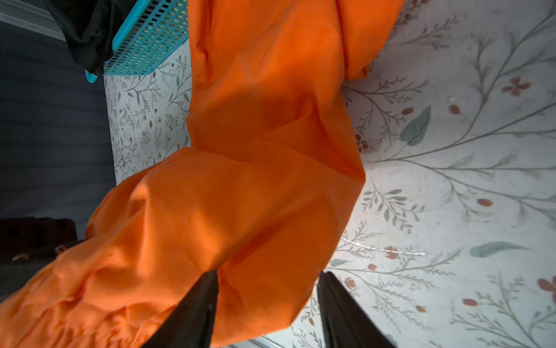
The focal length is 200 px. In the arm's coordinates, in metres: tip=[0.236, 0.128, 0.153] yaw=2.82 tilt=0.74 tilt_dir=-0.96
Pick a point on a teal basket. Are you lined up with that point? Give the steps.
Teal basket: at (153, 32)
Going straight down, the gripper lands at: (351, 214)
Offset right in the image ≈ -0.277 m
Offset up in the image ≈ 0.239 m
Image right, in the arm's axes = (cos(yaw), sin(yaw)) = (cos(2.82), sin(2.82)) = (-0.949, 0.316)
Image up, in the arm's axes = (-sin(yaw), cos(yaw)) = (-0.316, -0.949)
Move = offset right · image right + offset up · image up = -0.277 · (-0.949, 0.316) + 0.239 · (-0.316, -0.949) = (0.187, -0.314) m
Target = tip + move = (0.236, 0.128) + (0.187, -0.314) = (0.423, -0.186) m
Distance to move = √(0.187² + (-0.314)²) = 0.365 m
Lined up (within 0.02 m)? 0.365 ≥ 0.02, so no
